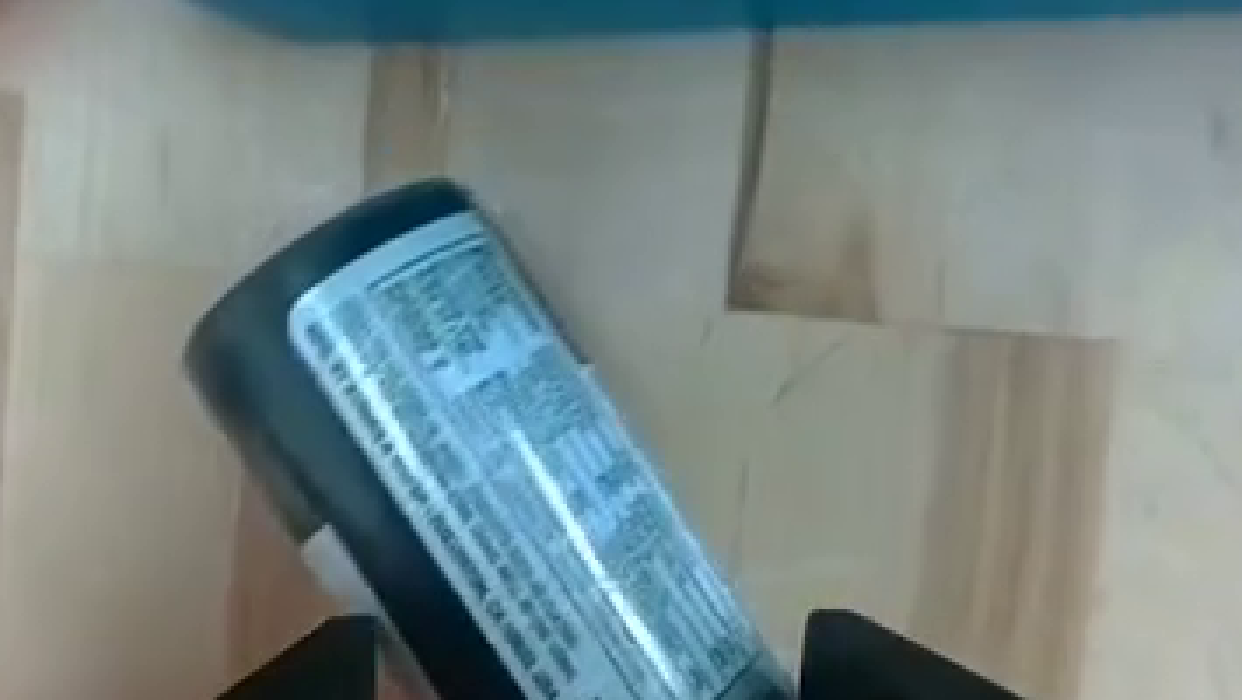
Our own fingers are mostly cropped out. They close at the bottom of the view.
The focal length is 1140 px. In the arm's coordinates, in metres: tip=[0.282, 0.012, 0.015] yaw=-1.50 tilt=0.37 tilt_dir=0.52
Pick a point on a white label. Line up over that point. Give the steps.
White label: at (512, 575)
Going straight down, the gripper lands at: (615, 671)
Gap right in the picture ≈ -0.007 m
Gap up in the picture ≈ 0.011 m
Picture right, in the arm's axes = (cos(yaw), sin(yaw)) = (cos(-1.50), sin(-1.50)) = (0.071, -0.997)
Picture up, in the arm's axes = (-sin(yaw), cos(yaw)) = (0.997, 0.071)
Move = gap right × picture right + gap up × picture up = -0.007 × (0.071, -0.997) + 0.011 × (0.997, 0.071) = (0.010, 0.008) m
New position = tip + move = (0.282, 0.012) + (0.010, 0.008) = (0.292, 0.020) m
Length of the move = √(0.010² + 0.008²) = 0.013 m
Lined up to begin with (within 0.02 m)? 0.013 < 0.02, so yes
